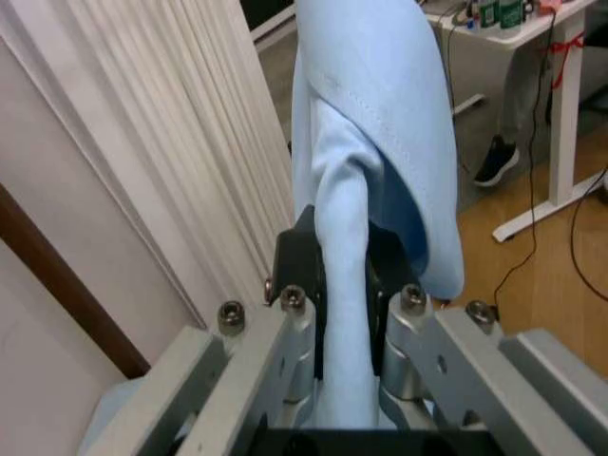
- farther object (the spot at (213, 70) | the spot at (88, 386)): spot at (213, 70)
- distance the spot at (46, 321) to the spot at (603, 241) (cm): 174.1
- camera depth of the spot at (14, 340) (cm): 55.7
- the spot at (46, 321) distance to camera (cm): 62.1
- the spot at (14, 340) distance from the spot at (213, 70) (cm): 70.1
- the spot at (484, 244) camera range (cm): 135.4
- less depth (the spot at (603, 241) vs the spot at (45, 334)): spot at (45, 334)
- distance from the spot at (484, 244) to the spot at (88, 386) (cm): 146.5
